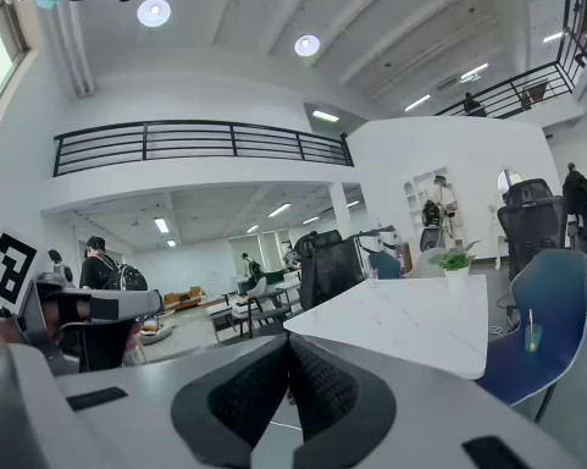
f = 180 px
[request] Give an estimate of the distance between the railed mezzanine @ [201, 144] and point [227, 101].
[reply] 1.23 m
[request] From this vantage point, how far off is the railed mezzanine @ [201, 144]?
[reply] 2.78 m
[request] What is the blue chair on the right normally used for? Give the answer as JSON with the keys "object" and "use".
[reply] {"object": "blue chair", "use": "sitting on"}
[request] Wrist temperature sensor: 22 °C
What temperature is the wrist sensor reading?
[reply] 22 °C
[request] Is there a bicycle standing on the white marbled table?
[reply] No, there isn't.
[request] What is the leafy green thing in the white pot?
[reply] It is a small potted plant.
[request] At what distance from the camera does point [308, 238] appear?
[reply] 1.34 m
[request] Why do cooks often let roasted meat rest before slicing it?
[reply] Resting helps the meat hold on to its juices when it is cut.
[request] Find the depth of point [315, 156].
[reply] 4.08 m
